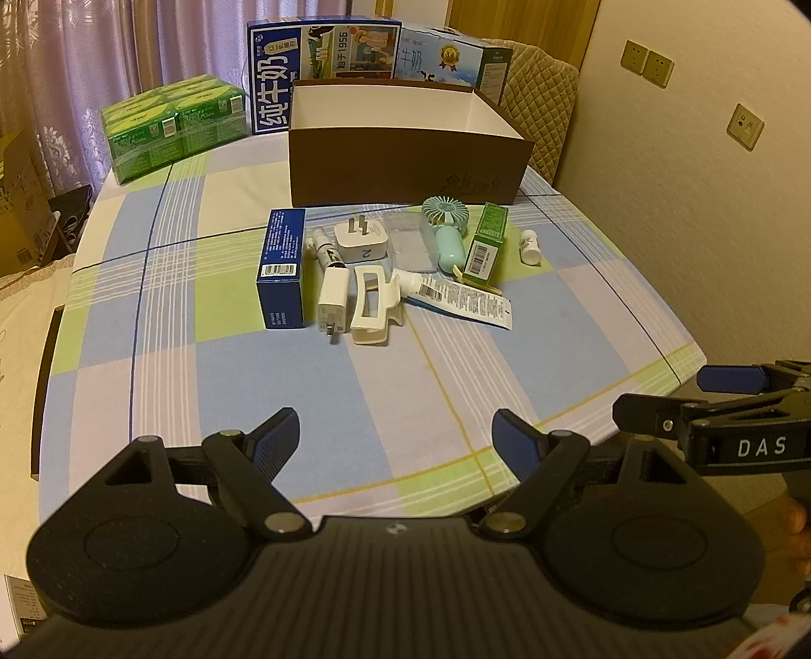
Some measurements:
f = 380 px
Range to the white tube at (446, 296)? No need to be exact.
0.40 metres.

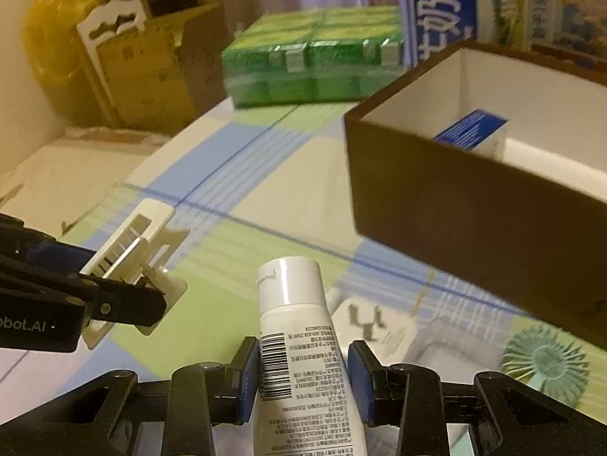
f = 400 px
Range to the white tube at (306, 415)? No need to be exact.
0.12 metres.

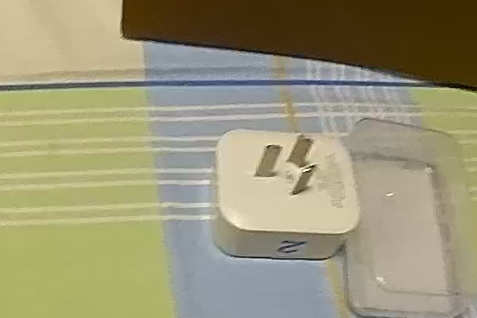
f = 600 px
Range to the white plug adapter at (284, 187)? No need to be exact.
0.24 metres.

